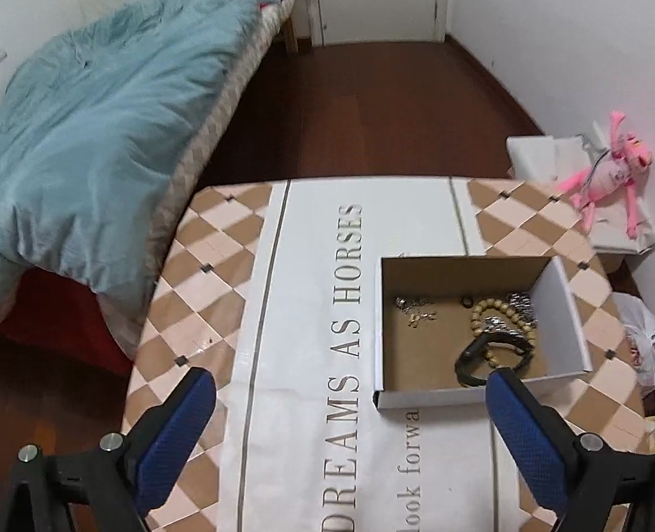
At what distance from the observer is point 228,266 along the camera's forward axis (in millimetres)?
395

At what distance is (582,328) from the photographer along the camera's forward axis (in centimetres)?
29.5

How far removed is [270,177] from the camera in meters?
1.18

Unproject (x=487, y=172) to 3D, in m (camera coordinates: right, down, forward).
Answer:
(0.575, -0.341, 1.105)

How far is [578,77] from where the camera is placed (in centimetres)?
77.1

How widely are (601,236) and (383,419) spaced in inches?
30.00

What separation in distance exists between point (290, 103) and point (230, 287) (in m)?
1.39

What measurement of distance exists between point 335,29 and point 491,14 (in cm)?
108.6

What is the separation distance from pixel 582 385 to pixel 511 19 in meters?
1.57

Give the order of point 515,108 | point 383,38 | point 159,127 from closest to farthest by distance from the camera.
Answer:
point 159,127, point 515,108, point 383,38

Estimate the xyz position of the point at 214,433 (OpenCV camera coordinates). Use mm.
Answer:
(-109, 157, 281)

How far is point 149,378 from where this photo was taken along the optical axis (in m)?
0.32

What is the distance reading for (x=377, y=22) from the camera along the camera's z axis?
1866mm

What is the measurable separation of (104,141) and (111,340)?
11.73 inches

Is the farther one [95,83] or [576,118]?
[576,118]

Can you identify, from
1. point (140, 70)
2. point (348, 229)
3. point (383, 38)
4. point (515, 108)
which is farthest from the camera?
point (383, 38)

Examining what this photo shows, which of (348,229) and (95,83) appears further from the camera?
(95,83)

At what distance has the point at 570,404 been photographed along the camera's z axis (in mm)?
253

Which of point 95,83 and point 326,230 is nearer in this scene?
point 326,230

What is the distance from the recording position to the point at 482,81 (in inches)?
61.07

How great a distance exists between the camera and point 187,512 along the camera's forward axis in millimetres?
235

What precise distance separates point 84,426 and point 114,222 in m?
0.76

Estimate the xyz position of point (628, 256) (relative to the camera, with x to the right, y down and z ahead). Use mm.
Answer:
(867, -33, 703)
